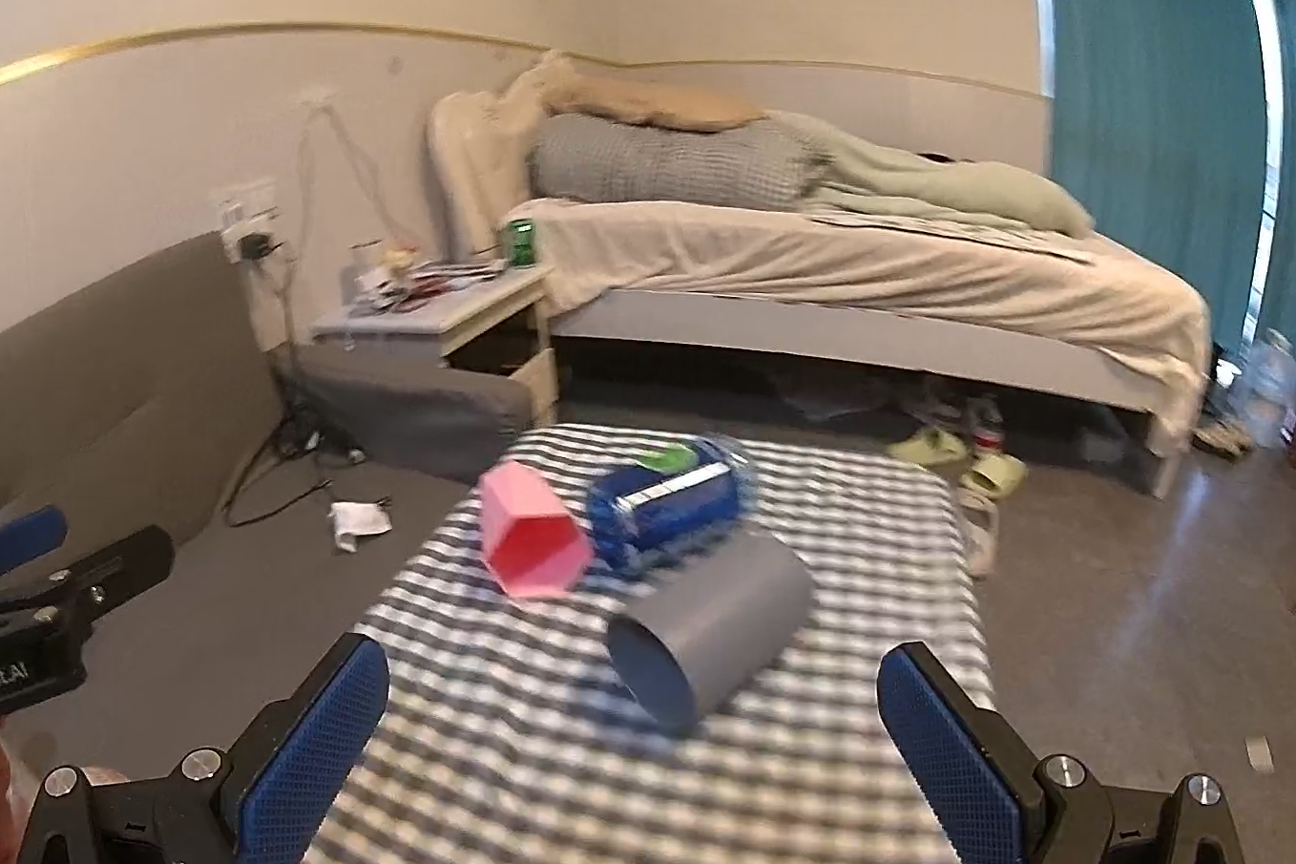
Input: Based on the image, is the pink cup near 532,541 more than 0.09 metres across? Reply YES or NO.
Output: NO
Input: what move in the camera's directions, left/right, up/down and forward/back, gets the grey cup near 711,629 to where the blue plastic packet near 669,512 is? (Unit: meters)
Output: 0.014 metres to the left; 0.049 metres up; 0.105 metres forward
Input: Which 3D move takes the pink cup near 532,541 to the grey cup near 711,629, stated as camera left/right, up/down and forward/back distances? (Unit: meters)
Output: 0.101 metres to the right; 0.030 metres down; 0.096 metres back
